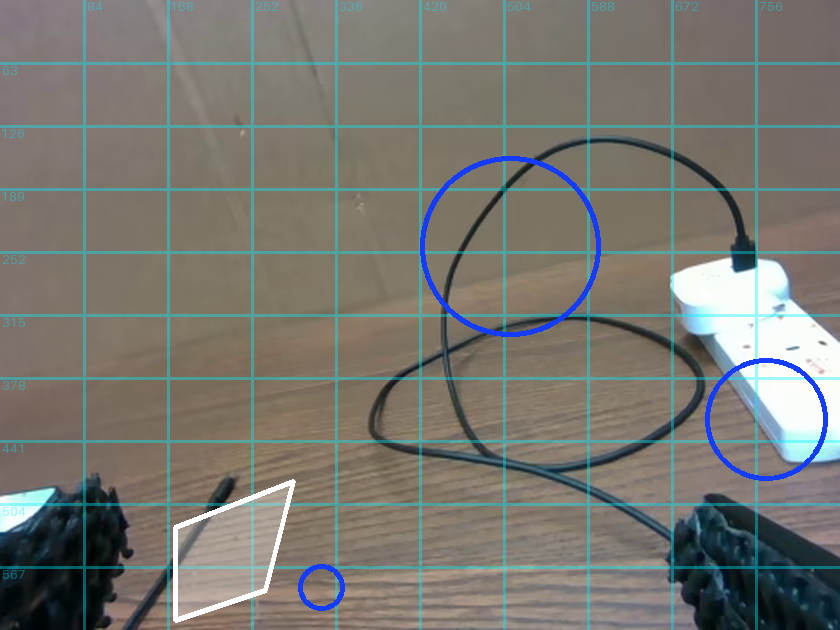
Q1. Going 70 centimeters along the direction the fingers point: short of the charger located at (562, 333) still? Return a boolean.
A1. False

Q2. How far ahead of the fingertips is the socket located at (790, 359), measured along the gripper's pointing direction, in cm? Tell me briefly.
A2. 23 centimeters ahead.

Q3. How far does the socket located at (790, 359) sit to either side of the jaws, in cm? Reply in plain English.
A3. Roughly 22 centimeters to the right for the socket located at (790, 359).

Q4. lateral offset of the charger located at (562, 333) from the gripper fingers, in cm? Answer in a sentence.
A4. It comes to 12 centimeters to the right.

